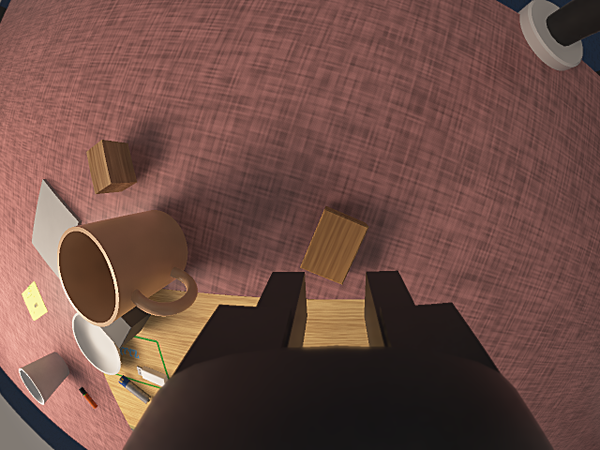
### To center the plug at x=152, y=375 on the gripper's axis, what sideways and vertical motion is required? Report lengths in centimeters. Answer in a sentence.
It needs 22.5 centimeters to the left and 18.7 centimeters down.

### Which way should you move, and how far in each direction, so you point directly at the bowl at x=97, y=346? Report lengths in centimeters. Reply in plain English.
33.0 centimeters to the left and 17.2 centimeters down to line up with the bowl at x=97, y=346.

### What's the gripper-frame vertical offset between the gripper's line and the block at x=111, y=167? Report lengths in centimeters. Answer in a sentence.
The block at x=111, y=167 is 5.9 centimeters up.

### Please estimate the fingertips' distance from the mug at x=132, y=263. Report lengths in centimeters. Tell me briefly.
Looks like 14.9 centimeters.

